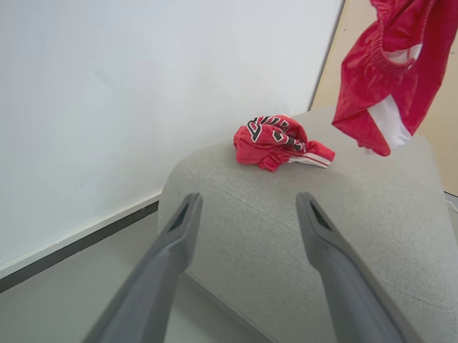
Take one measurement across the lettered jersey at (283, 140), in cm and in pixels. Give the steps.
Actual size: about 9.2 cm
Edge pixels: (281, 114), (285, 163)
Apparent size = sqrt((285 - 281)^2 + (163 - 114)^2) = 49 px
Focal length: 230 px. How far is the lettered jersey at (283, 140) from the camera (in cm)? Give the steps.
Depth = focal length * actual size / apparent size = 230 * 9.2 / 49 = 43.2 cm
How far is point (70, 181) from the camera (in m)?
0.523
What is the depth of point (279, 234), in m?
0.367
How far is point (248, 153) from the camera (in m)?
0.432
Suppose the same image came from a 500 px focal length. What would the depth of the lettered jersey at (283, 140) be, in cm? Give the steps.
Depth = focal length * actual size / apparent size = 500 * 9.2 / 49 = 93.9 cm
